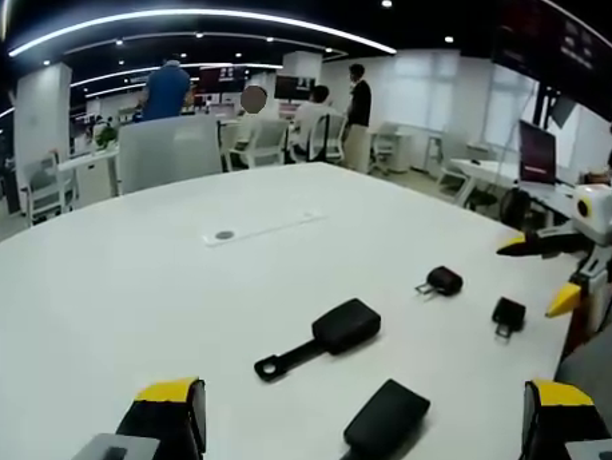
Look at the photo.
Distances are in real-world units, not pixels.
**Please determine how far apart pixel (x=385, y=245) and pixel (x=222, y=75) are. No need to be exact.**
3.7 meters.

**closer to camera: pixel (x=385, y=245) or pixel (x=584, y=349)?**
Pixel (x=584, y=349).

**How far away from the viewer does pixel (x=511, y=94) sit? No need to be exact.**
3.1 meters.

